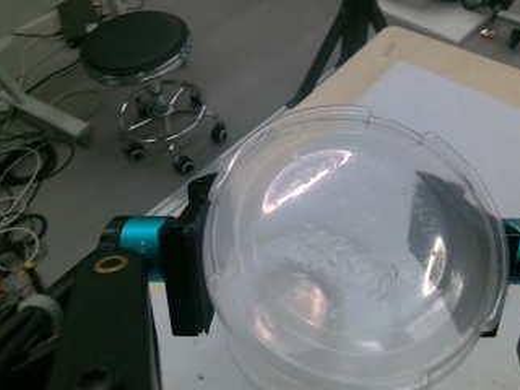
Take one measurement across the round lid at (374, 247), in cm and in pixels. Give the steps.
Physical size ≈ 7.1 cm
Endpoints: (203, 247), (504, 247)
Size in pixels = 504 - 203 = 301 px
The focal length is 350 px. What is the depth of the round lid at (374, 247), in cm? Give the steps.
Depth = focal length · physical size / size in pixels = 350 · 7.1 / 301 = 8.3 cm
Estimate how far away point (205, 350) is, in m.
0.335
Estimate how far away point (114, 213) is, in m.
1.199
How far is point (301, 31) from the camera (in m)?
1.718
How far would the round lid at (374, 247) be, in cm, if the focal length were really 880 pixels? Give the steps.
Depth = focal length · physical size / size in pixels = 880 · 7.1 / 301 = 20.8 cm
